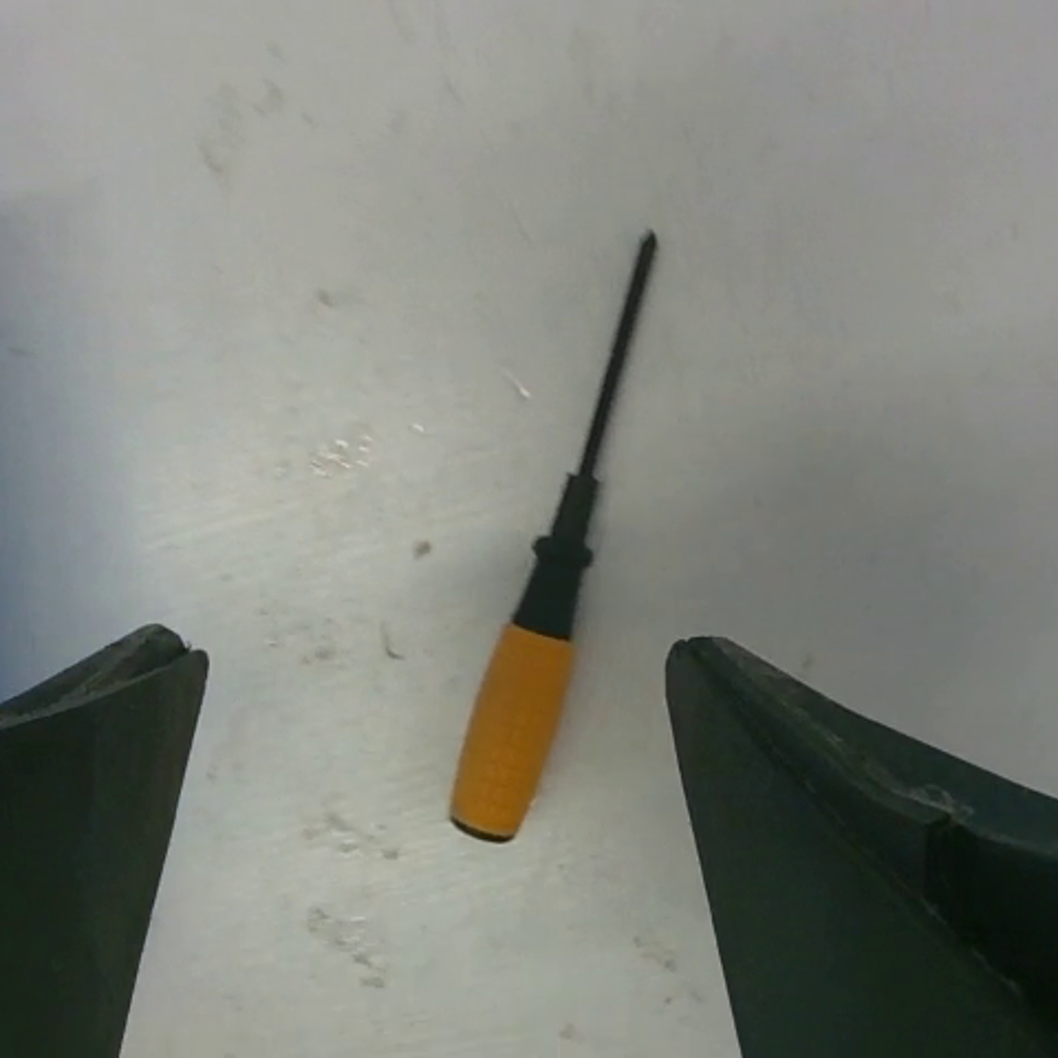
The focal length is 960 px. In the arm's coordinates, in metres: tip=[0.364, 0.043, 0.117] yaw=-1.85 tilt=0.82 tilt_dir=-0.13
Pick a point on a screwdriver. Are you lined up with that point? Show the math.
Screwdriver: at (527, 671)
Spot straight below the gripper: (496, 571)
Gap right in the picture ≈ 0.010 m
Gap up in the picture ≈ -0.023 m
Picture right, in the arm's axes = (cos(yaw), sin(yaw)) = (cos(-1.85), sin(-1.85)) = (-0.276, -0.961)
Picture up, in the arm's axes = (-sin(yaw), cos(yaw)) = (0.961, -0.276)
Move = gap right × picture right + gap up × picture up = 0.010 × (-0.276, -0.961) + (-0.023) × (0.961, -0.276) = (-0.025, -0.003) m
Target = tip + move = (0.364, 0.043) + (-0.025, -0.003) = (0.339, 0.040) m
Length of the move = √((-0.025)² + (-0.003)²) = 0.025 m
Lined up (within 0.02 m)? 0.025 ≥ 0.02, so no
